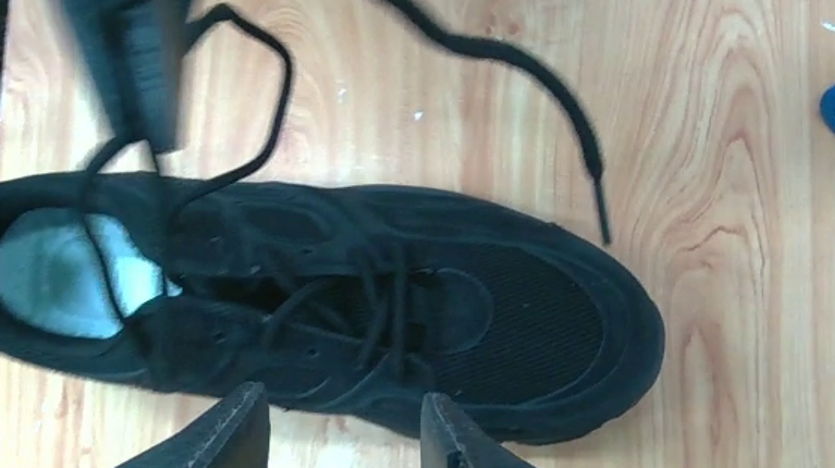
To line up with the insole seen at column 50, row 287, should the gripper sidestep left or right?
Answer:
left
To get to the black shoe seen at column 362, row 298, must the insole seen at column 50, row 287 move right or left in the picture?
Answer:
right
